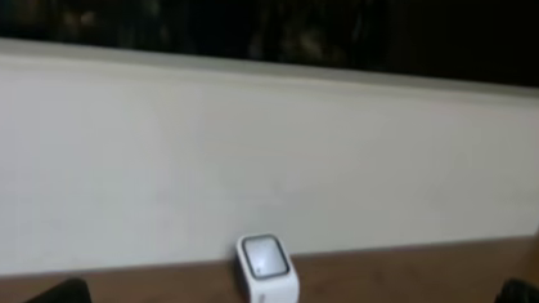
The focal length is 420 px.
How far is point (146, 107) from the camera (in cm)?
64.1
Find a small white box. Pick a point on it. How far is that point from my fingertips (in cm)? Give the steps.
Where the fingertips would meet: pixel (286, 302), depth ~ 9.5 cm
Small white box: pixel (270, 277), depth ~ 69.2 cm
Ahead = object depth - fingertip depth = 69.2 - 9.5 = 59.7 cm
Right of the fingertips ~ -3.2 cm
Down from the fingertips ~ 17.0 cm
Straight-line distance = sqrt(ahead**2 + right**2 + down**2) = sqrt(59.7**2 + (-3.2)**2 + 17.0**2) = 62.2 cm
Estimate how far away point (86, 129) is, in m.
0.628
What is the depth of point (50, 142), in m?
0.621
